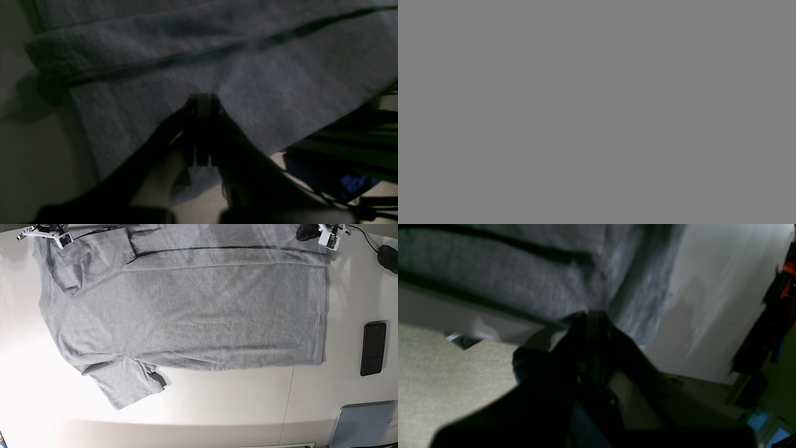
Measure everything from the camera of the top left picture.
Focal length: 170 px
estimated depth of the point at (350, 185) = 161 millimeters
